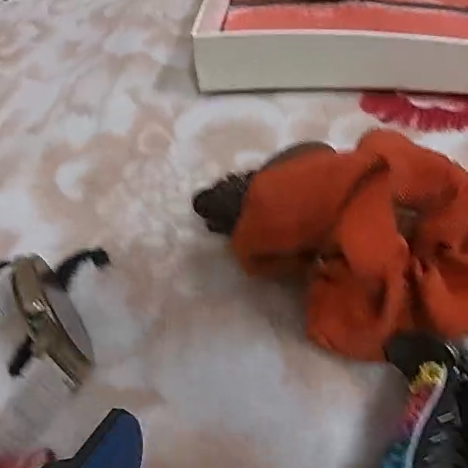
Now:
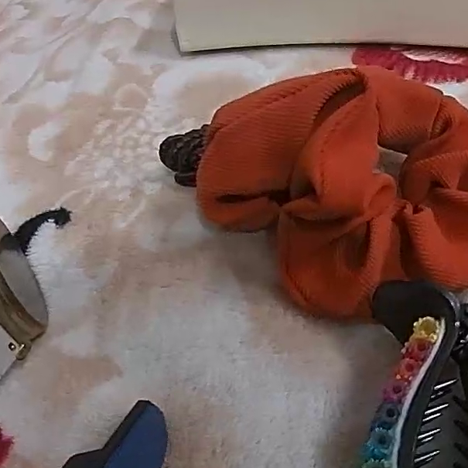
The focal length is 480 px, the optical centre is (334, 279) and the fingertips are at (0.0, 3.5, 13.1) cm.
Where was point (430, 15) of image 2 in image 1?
[432, 66]
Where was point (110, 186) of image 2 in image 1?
[143, 230]
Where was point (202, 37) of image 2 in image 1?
[220, 79]
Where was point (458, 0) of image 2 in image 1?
[458, 53]
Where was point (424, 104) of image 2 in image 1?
[434, 173]
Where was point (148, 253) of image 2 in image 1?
[185, 297]
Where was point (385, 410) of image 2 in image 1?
[399, 440]
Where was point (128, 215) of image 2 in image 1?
[164, 260]
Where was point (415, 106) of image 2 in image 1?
[426, 175]
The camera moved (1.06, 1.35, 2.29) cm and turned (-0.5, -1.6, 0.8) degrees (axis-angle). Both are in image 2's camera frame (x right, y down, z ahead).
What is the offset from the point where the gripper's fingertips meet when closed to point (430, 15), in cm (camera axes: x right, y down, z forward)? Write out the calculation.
Same point in image 1: (432, 66)
Lens distortion: too large to triangulate
Estimated depth ≈ 21.1 cm
Right of the camera ≈ 4.8 cm
Down from the camera ≈ -13.2 cm
Offset = (right, down, depth) - fingertips = (4.8, -13.2, 21.1) - (0.0, 3.5, 13.1) = (4.8, -16.7, 8.0) cm
Between the fingers? no
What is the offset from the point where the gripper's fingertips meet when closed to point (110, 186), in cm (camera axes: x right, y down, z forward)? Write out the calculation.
Same point in image 1: (143, 230)
Lens distortion: too large to triangulate
Estimated depth ≈ 16.1 cm
Right of the camera ≈ -8.3 cm
Down from the camera ≈ -3.4 cm
Offset = (right, down, depth) - fingertips = (-8.3, -3.4, 16.1) - (0.0, 3.5, 13.1) = (-8.3, -6.9, 3.0) cm
Between the fingers? no
